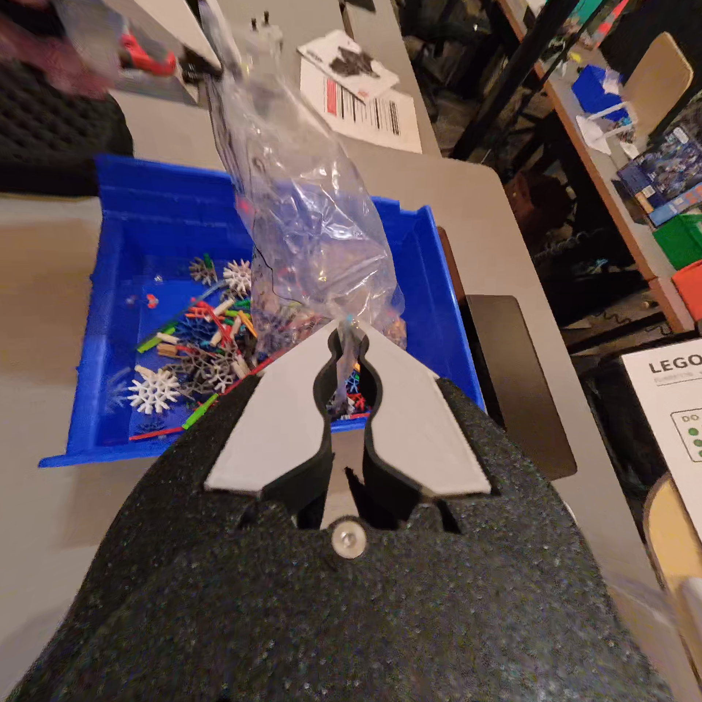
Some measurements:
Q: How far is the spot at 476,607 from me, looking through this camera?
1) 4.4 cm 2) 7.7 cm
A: 1)
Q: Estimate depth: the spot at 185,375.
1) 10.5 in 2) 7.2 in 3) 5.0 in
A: 1)
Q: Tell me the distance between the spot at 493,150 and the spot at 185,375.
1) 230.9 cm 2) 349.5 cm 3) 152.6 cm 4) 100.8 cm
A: 1)
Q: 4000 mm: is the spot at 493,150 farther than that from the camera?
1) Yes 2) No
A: 2)
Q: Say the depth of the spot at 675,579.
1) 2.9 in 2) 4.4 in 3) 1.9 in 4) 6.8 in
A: 4)
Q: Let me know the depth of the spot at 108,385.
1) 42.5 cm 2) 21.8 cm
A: 2)
